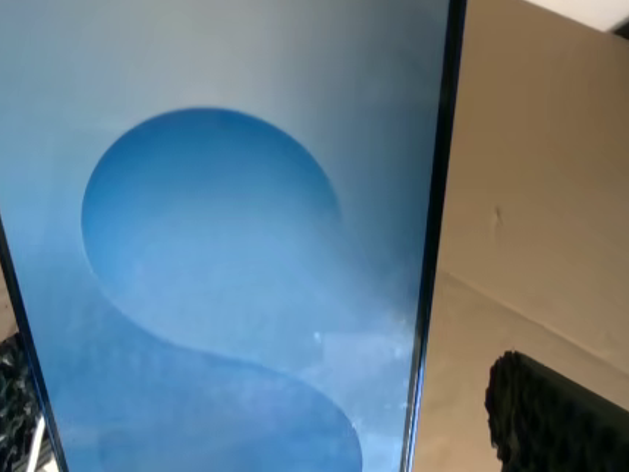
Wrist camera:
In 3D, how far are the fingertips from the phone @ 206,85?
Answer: Approx. 5.8cm
